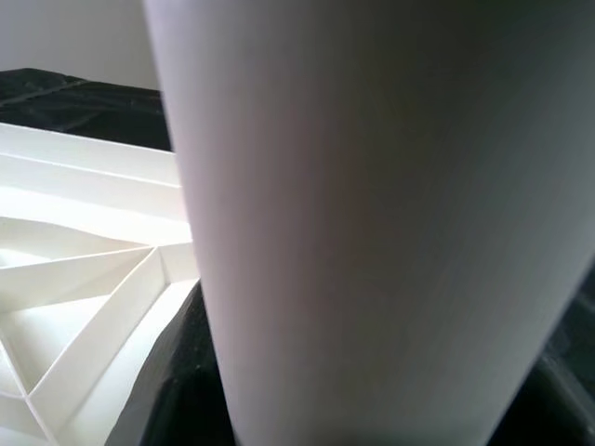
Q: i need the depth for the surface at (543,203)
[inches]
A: 1.7 in.
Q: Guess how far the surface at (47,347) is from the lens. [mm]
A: 173 mm.
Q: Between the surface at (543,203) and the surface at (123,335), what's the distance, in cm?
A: 19.1 cm.
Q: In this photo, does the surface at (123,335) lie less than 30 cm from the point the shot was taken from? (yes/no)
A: Yes.
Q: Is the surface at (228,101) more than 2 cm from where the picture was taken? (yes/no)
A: Yes.
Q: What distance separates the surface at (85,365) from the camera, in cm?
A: 16.3 cm.
